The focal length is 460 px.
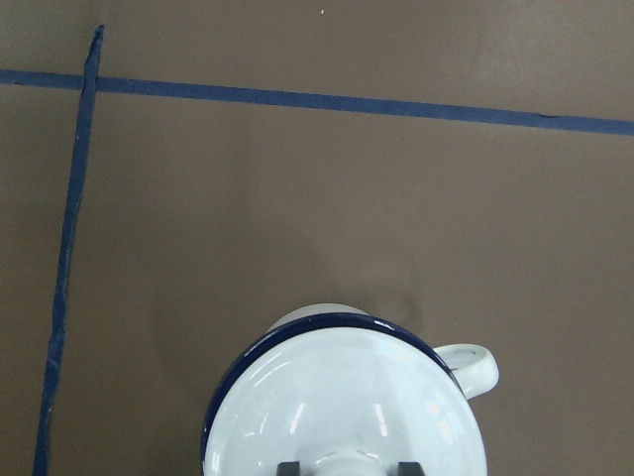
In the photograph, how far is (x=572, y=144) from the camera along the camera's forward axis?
30.2 cm

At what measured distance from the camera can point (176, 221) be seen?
295mm

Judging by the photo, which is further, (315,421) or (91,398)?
(91,398)

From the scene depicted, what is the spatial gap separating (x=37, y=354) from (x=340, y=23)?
28.8 cm

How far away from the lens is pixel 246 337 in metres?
0.290

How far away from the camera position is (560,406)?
0.951ft

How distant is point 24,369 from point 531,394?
31.9 cm

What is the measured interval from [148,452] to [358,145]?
23.4 centimetres

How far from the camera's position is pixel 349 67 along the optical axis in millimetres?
303

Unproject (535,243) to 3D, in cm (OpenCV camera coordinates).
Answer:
(14.1, 0.2, 29.7)

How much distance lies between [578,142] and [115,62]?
12.15 inches

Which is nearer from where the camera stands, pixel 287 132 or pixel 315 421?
pixel 315 421

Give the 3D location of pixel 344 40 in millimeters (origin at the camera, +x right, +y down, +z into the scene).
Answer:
(18, -132, 304)

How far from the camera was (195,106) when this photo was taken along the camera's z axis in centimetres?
30.0

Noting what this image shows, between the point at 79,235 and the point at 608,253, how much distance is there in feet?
1.118

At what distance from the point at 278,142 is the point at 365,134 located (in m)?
0.056

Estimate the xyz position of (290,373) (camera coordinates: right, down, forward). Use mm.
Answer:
(-10, 51, 176)

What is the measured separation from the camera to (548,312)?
29.4 centimetres

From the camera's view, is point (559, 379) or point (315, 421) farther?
point (559, 379)

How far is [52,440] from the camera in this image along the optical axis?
283mm

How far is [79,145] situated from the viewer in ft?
0.974
